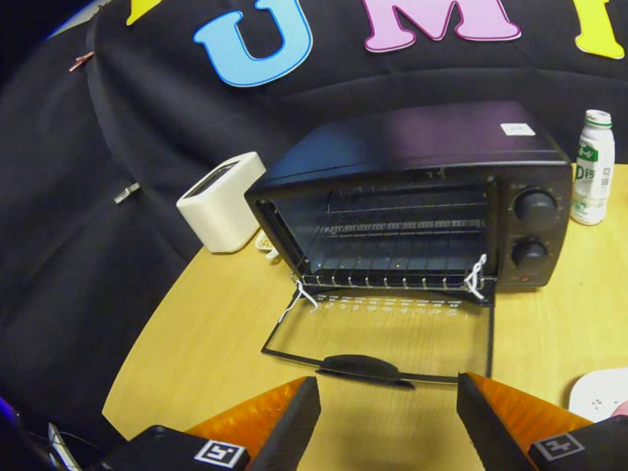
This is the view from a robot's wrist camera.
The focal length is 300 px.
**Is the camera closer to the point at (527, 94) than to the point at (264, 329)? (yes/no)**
No.

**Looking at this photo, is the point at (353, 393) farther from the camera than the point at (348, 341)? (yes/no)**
No.

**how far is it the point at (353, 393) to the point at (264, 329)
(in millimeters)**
I'd say 182 mm.

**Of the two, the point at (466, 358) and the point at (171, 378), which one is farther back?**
The point at (171, 378), I'd say.

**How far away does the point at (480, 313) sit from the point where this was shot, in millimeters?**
Roughly 281 mm from the viewpoint.

